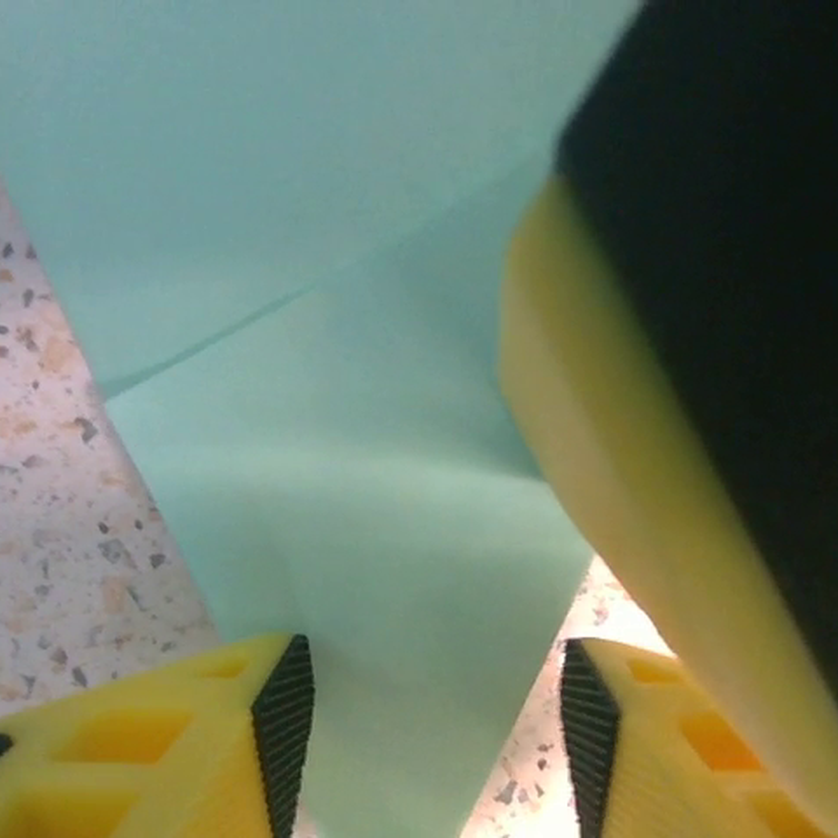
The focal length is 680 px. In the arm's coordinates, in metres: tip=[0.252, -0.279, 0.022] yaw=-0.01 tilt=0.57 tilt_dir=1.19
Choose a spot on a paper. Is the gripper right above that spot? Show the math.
Paper: pixel (271, 196)
Where the gripper would land: (419, 643)
Gap right in the image ≈ -0.024 m
Gap up in the image ≈ 0.068 m
Image right, in the arm's axes = (cos(yaw), sin(yaw)) = (cos(-0.01), sin(-0.01)) = (1.000, -0.010)
Image up, in the arm's axes = (-sin(yaw), cos(yaw)) = (0.010, 1.000)
Move = gap right * image right + gap up * image up = -0.024 * (1.000, -0.010) + 0.068 * (0.010, 1.000) = (-0.023, 0.068) m
Goal = tip + move = (0.252, -0.279) + (-0.023, 0.068) = (0.229, -0.211) m
Distance to move = sqrt((-0.023)^2 + 0.068^2) = 0.072 m
Lined up (within 0.02 m)? 0.072 >= 0.02, so no
